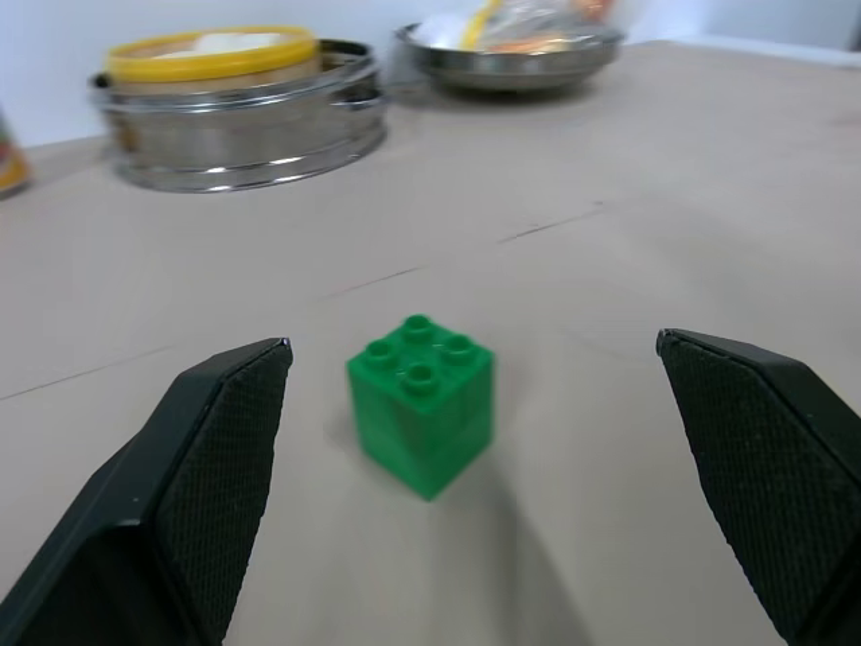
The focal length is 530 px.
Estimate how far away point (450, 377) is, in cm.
14.1
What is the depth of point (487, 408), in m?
0.155
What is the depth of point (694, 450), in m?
0.090
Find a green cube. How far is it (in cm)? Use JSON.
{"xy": [420, 380], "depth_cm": 14.2}
